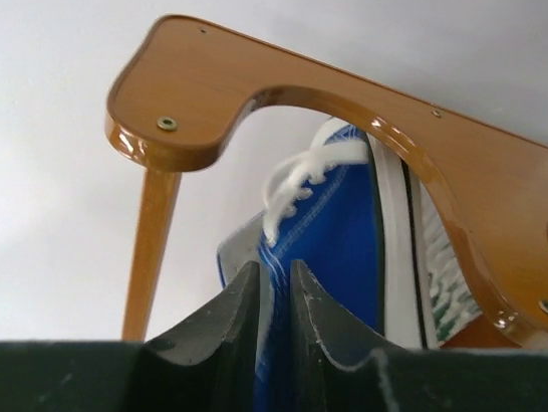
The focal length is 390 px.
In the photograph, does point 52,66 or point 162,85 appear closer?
point 162,85

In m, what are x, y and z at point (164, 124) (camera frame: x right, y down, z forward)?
(-0.035, -0.026, 0.126)

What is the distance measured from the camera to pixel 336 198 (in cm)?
17.3

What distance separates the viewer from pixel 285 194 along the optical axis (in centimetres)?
17.4

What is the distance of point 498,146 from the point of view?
207mm

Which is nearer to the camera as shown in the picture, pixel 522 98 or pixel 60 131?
pixel 522 98

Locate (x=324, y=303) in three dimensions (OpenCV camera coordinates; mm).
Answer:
(13, 24, 97)

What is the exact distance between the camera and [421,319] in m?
0.147

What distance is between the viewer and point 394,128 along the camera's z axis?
179 mm

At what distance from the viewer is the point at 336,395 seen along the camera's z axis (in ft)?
0.156

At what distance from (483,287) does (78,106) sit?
31.4cm

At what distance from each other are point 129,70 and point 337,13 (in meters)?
0.165

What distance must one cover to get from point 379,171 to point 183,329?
0.119m

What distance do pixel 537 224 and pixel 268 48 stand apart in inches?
5.76

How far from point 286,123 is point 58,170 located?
22.4cm

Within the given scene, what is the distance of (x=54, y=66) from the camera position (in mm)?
296

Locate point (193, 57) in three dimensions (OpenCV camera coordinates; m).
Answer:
(-0.033, -0.060, 0.163)

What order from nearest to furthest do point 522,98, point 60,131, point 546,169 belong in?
point 546,169, point 522,98, point 60,131

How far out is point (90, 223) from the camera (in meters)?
0.433

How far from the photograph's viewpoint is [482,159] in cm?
18.7

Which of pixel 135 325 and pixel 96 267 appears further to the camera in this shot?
pixel 96 267

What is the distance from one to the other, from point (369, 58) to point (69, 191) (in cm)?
31.0

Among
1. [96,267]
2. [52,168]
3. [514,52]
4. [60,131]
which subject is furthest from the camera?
[96,267]
